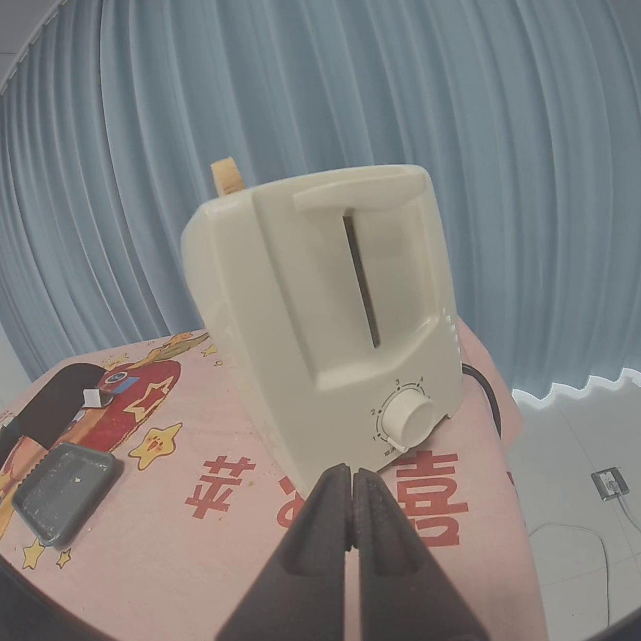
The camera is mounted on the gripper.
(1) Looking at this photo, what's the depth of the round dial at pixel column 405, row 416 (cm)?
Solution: The distance between the lens and the round dial at pixel column 405, row 416 is 12.4 centimeters.
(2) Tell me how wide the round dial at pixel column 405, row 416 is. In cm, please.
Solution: The round dial at pixel column 405, row 416 is approximately 2.9 centimeters in width.
